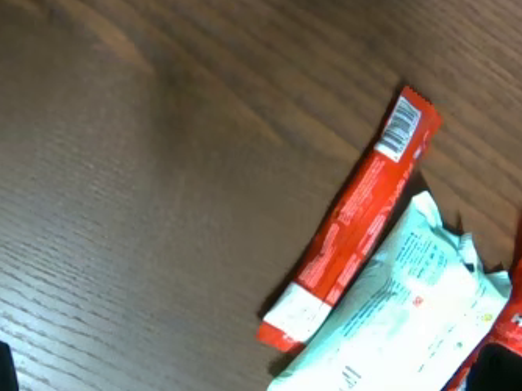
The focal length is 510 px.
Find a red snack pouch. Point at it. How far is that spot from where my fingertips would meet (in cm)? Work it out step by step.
Where the fingertips would meet: at (233, 372), depth ≈ 9.5 cm
Red snack pouch: at (350, 230), depth ≈ 26.8 cm
Ahead = object depth - fingertip depth = 26.8 - 9.5 = 17.3 cm
Right of the fingertips ≈ 6.0 cm
Down from the fingertips ≈ -1.4 cm
Distance = sqrt(ahead^2 + right^2 + down^2) = sqrt(17.3^2 + 6.0^2 + (-1.4)^2) = 18.4 cm
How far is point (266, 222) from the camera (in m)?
0.269
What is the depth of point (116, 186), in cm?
25.4
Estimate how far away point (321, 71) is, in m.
0.271
